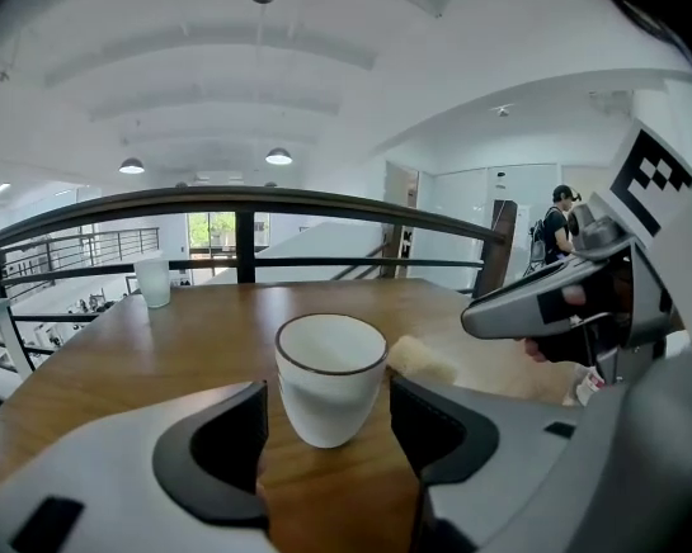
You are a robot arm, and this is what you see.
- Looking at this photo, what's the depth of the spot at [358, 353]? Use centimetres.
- 14.6 cm
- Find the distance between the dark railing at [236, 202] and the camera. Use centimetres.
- 49.7 cm
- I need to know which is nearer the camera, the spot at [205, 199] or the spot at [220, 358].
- The spot at [220, 358]
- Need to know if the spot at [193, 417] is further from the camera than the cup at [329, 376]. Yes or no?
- No
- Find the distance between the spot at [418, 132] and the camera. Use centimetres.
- 198.0 cm
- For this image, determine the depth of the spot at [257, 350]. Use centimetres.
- 23.7 cm
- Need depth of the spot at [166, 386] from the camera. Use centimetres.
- 14.1 cm
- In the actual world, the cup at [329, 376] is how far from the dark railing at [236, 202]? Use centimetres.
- 57.9 cm
